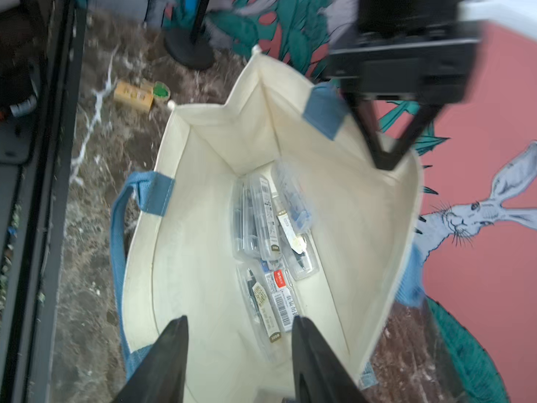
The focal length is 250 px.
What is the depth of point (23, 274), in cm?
28.2
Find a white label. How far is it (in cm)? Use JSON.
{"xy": [274, 246], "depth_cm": 38.4}
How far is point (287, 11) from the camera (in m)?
0.62
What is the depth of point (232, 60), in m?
0.62
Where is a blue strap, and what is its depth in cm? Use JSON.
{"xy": [151, 186], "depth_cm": 23.5}
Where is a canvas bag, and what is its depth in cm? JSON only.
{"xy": [220, 140], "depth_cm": 31.4}
